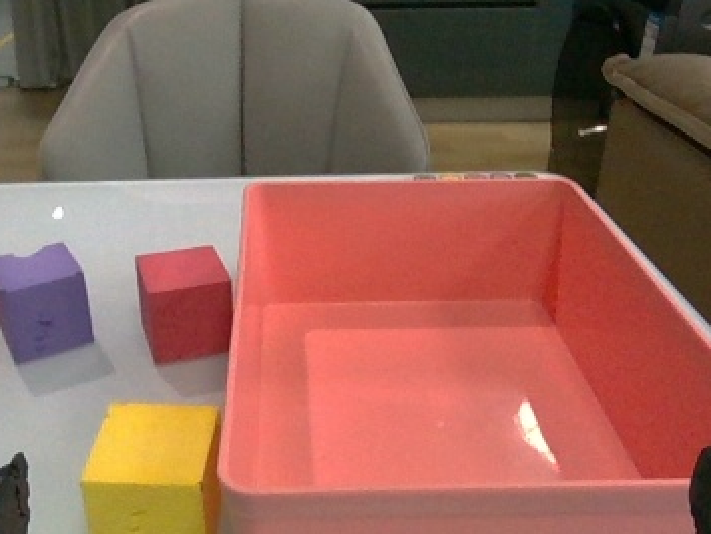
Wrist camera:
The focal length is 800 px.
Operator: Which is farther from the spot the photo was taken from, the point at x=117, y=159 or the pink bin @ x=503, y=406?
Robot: the point at x=117, y=159
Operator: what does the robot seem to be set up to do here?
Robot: put the blocks in the bin
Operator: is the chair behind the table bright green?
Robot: no, the chair behind the table is grey.
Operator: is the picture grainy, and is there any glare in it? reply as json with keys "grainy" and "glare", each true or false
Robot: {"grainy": true, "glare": true}
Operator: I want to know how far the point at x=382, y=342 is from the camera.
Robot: ~59.4 cm
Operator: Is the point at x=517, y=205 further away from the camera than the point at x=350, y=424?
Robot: yes
